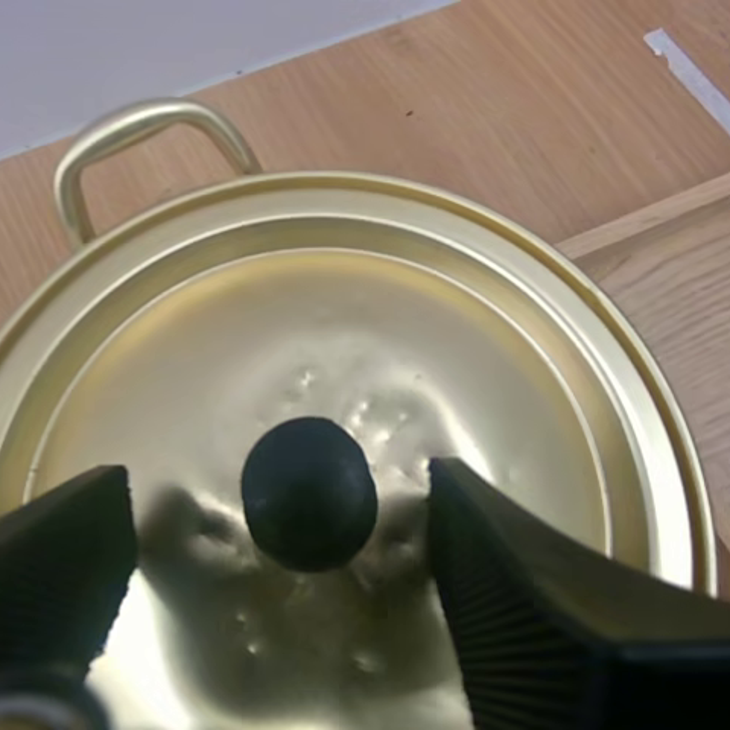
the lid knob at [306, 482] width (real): 2.3 centimetres
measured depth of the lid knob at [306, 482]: 10.3 centimetres
